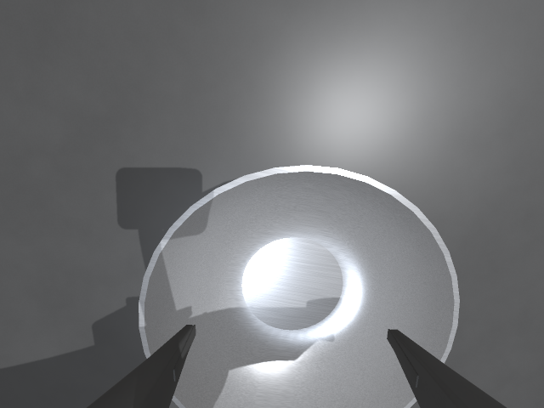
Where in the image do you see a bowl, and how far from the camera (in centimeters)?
(299, 291), 18.0 centimeters

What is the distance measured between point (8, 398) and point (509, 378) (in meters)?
0.411

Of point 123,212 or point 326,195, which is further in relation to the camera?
point 123,212

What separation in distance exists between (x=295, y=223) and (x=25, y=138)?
0.604ft

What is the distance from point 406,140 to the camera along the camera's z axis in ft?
0.537

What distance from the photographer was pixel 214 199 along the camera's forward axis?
123 millimetres

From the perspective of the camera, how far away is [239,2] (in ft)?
0.478

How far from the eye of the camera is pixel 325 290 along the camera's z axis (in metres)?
0.180

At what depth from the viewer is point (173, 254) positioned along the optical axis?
137 mm

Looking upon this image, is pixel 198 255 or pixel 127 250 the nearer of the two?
pixel 198 255

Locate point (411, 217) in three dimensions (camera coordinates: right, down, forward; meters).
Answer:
(0.073, 0.007, 0.128)

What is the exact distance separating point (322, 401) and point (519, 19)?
0.278 metres

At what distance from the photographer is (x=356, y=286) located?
0.179 metres

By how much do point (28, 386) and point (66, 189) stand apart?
168 mm

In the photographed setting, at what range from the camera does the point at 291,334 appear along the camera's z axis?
18.6 cm

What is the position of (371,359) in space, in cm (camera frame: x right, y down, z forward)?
(6.9, 10.8, 17.0)

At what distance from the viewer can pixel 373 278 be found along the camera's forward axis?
17.2 cm

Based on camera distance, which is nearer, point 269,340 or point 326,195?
point 326,195
